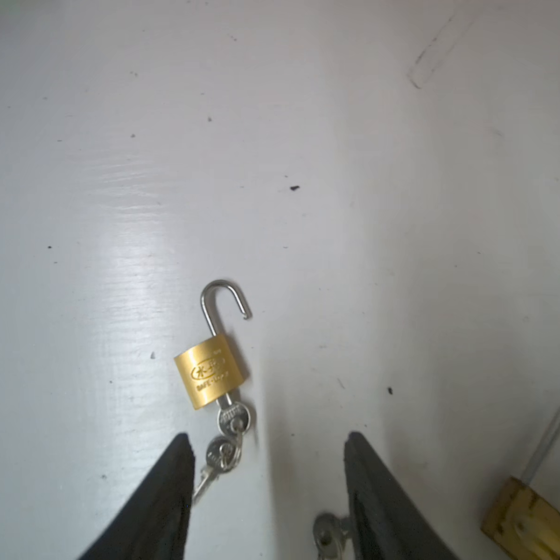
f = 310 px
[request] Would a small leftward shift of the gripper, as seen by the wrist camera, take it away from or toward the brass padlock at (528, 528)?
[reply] away from
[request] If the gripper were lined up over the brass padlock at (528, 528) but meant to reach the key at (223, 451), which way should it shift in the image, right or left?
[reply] left
